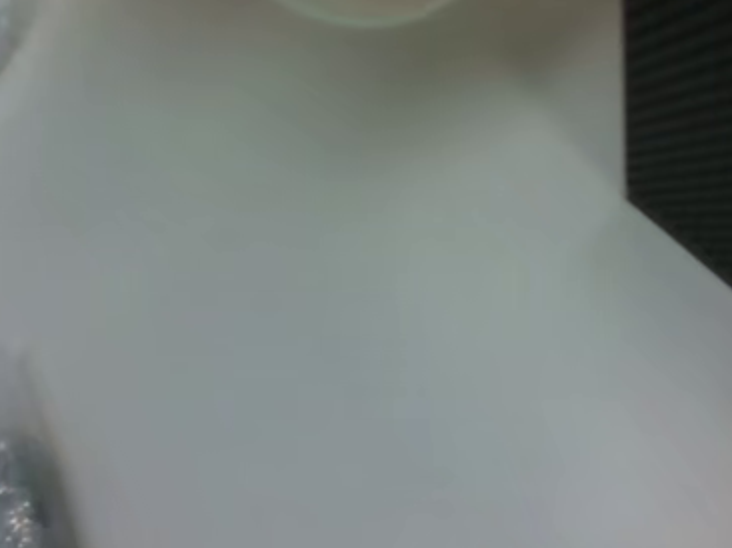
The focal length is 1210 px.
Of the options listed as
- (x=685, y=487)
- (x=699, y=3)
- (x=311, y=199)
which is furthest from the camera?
(x=311, y=199)

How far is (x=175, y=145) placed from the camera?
0.251m

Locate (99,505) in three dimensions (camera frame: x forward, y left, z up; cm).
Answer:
(22.7, 4.9, -4.3)

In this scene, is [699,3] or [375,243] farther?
[375,243]

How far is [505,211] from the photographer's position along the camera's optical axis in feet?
0.758

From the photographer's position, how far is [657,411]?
21.3cm

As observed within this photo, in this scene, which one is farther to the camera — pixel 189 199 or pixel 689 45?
pixel 189 199

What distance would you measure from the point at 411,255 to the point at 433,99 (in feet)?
0.111

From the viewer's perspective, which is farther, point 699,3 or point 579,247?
point 579,247

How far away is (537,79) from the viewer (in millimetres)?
239

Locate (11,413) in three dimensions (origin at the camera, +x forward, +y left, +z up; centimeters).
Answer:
(23.7, 6.9, -2.7)

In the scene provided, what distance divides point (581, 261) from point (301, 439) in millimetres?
61

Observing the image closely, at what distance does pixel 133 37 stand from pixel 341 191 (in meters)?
0.061

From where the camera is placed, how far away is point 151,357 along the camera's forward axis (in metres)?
0.235

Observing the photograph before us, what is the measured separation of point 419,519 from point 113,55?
0.120 metres

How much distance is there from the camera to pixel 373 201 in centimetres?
23.7

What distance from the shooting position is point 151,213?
0.808 feet

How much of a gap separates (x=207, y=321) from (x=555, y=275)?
0.067 metres

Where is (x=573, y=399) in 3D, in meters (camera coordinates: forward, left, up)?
(0.216, -0.037, -0.022)

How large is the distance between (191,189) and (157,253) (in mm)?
15

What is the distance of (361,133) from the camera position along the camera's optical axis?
0.243 meters

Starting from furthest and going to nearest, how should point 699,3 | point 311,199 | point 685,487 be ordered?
point 311,199 > point 685,487 > point 699,3

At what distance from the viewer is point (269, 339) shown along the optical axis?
0.232 meters
